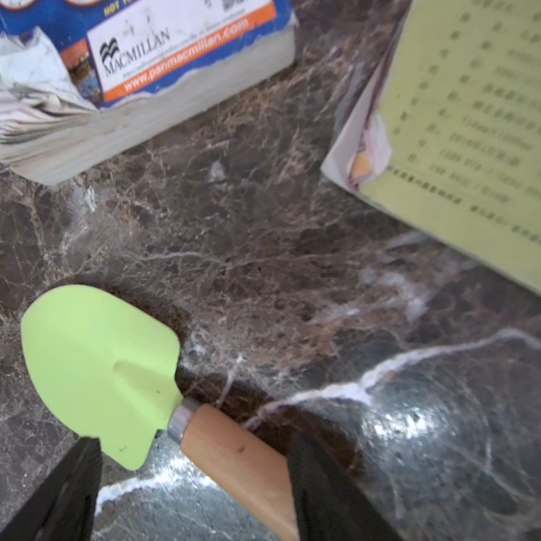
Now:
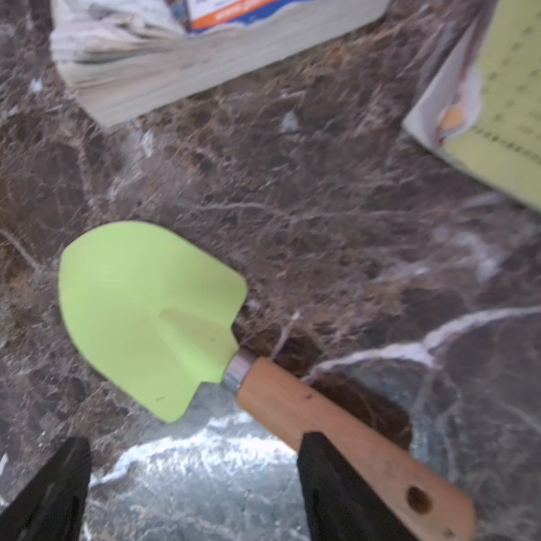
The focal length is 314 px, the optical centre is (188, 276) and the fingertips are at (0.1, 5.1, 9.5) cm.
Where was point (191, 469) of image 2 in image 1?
[158, 507]
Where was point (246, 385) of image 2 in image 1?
[190, 435]
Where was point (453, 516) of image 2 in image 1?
out of view
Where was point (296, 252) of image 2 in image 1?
[234, 297]
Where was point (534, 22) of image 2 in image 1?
[439, 60]
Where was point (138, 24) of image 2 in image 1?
[54, 101]
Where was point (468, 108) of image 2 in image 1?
[374, 156]
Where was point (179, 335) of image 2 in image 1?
[130, 387]
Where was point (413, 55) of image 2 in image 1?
[327, 99]
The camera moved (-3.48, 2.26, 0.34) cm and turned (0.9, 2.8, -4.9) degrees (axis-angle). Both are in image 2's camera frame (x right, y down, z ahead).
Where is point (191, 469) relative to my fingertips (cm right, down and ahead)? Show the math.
In image 1: (158, 507)
Lens distortion: small
With the camera's turn undone = (158, 507) rotated by (-0.9, -2.8, 4.9) degrees = (122, 512)
Parallax in x = 122 - 191 = -69 px
Pixels from centre = 122 - 188 = -66 px
Depth = (focal length × move right - pixels from centre × move ahead) / parallax = (314 × (-3.48) - (-66) × 0.34) / (-69) = (-1092.72 - (-22.44)) / (-69) = -1070.28 / (-69) = 15.5 cm
Right of the camera ≈ 0.1 cm
Down from the camera ≈ 8.9 cm
From the fingertips = (right, down, depth) - fingertips = (0.1, 8.9, 15.5) - (0.1, 5.1, 9.5) = (0.0, 3.8, 6.0) cm
If I closed now, would that point be between the fingertips? no
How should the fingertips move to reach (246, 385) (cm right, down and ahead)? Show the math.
In image 1: (190, 435)
Lens distortion: small
With the camera's turn undone = (190, 435) rotated by (-0.9, -2.8, 4.9) degrees = (161, 440)
Parallax in x = 161 - 246 = -85 px
Pixels from centre = 161 - 188 = -27 px
Depth = (focal length × move right - pixels from centre × move ahead) / parallax = (314 × (-3.48) - (-27) × 0.34) / (-85) = (-1092.72 - (-9.18)) / (-85) = -1083.54 / (-85) = 12.7 cm
Right of the camera ≈ 2.3 cm
Down from the camera ≈ 4.1 cm
From the fingertips = (right, down, depth) - fingertips = (2.3, 4.1, 12.7) - (0.1, 5.1, 9.5) = (2.2, -1.0, 3.2) cm
If I closed now, would that point be between the fingertips? no
